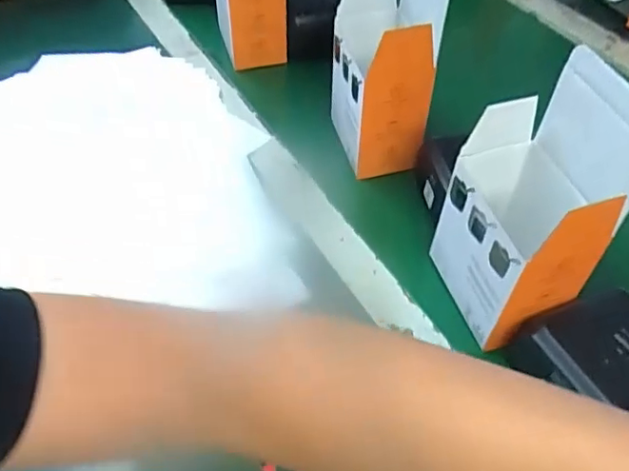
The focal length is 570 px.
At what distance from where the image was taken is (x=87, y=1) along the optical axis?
0.79 m

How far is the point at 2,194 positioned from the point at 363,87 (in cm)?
43.1

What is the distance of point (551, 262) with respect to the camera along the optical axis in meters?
0.36

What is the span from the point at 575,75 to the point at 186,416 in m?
0.31

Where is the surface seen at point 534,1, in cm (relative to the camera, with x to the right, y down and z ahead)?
(29.4, -31.1, 79.8)

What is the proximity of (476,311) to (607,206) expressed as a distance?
13.5 cm

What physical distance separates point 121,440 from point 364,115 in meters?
0.35

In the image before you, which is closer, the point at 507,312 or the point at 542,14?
the point at 507,312

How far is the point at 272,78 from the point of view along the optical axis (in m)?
0.70

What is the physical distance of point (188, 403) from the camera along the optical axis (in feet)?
0.80

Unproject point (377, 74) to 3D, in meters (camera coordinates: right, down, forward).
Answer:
(0.050, -0.129, 0.475)

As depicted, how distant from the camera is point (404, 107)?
1.651ft

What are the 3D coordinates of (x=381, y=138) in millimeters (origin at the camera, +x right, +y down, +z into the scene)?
(60, -87, 529)

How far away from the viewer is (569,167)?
38.0cm

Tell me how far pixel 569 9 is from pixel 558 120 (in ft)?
1.53

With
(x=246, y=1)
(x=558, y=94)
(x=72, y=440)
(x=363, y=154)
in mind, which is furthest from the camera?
(x=246, y=1)

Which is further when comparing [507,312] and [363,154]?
[363,154]

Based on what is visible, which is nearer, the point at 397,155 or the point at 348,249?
the point at 348,249

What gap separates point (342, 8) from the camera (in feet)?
1.73

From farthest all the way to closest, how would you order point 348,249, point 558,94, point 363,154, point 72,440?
point 363,154, point 348,249, point 558,94, point 72,440

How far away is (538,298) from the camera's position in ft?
1.29

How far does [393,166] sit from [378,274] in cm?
12.9

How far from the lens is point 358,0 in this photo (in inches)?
20.75
